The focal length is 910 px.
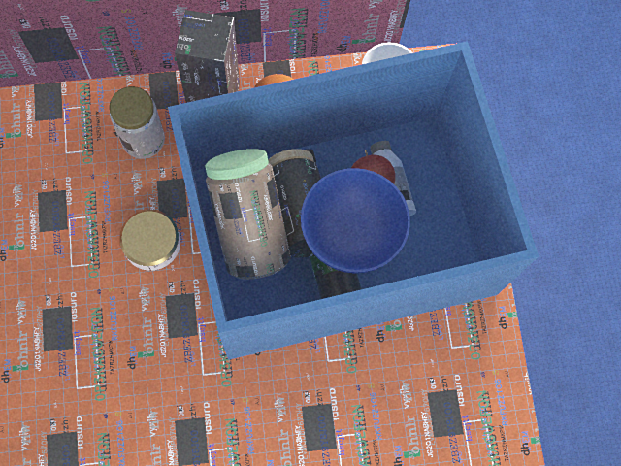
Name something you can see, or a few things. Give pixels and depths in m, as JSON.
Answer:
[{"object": "can", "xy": [149, 240], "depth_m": 1.299}, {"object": "jar", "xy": [137, 122], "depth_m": 1.252}, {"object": "bowl", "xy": [355, 220], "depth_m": 1.213}, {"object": "box", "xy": [207, 55], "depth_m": 1.197}]

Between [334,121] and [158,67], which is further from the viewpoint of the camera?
[158,67]

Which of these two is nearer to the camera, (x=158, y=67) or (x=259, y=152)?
(x=259, y=152)

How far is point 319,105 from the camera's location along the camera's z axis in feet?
4.09

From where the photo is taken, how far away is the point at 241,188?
1119 mm

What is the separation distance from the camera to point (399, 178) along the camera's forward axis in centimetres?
132.3

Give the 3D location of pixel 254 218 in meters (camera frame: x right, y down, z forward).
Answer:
(-0.070, -0.018, 1.135)

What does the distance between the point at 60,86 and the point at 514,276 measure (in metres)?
0.74

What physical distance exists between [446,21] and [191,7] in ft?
2.81

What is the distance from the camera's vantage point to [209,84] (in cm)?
127.4

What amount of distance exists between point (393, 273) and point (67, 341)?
1.573 feet

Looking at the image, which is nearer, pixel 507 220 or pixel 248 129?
pixel 507 220

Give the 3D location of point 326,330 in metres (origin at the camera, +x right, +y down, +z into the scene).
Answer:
(0.022, 0.134, 1.256)

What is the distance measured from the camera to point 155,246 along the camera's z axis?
129.7 cm

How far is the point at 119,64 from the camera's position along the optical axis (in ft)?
6.60

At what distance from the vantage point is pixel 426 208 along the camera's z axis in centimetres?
136.1

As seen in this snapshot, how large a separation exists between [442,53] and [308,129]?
0.23 m

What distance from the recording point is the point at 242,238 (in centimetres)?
114.3
